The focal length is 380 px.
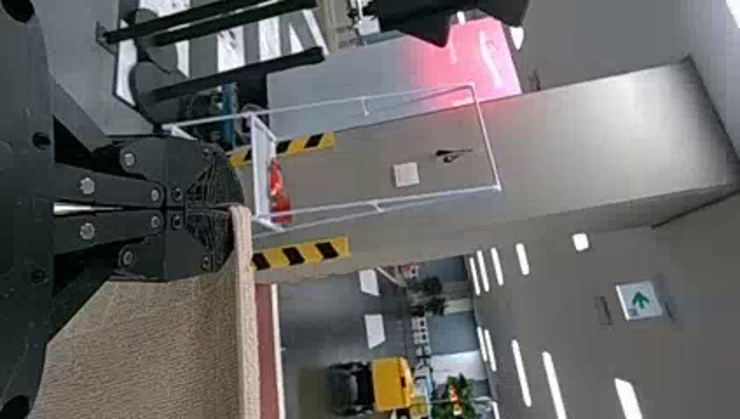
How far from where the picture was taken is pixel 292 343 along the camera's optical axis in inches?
123.06

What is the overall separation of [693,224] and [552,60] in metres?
2.182

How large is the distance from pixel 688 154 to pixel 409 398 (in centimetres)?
368.1

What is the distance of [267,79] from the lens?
241.0cm

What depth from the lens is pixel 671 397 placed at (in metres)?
2.611

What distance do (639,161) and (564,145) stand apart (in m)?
0.344

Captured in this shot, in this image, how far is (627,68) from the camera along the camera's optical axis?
2.484 metres

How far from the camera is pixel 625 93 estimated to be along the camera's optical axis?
1.911 m

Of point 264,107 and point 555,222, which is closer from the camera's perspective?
point 555,222

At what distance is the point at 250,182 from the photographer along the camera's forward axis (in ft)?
7.107

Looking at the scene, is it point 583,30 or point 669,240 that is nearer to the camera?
point 669,240

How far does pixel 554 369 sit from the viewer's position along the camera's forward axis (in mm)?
5293

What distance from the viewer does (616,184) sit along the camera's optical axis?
1792mm

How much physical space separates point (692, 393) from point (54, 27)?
3.857 m

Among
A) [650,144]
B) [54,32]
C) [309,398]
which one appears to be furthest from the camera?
[309,398]

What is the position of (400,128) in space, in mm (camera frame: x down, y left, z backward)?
(-440, -167, -2094)

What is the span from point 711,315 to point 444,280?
11.141 m

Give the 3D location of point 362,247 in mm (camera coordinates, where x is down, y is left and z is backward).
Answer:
(203, 42, -1968)

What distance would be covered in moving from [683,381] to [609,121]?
73.81 inches

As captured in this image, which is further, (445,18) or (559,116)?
(559,116)

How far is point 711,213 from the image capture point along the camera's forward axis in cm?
197.5

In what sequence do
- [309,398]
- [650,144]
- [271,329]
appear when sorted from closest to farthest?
[650,144], [271,329], [309,398]

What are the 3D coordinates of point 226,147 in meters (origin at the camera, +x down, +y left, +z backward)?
(-0.362, 0.866, -2.263)
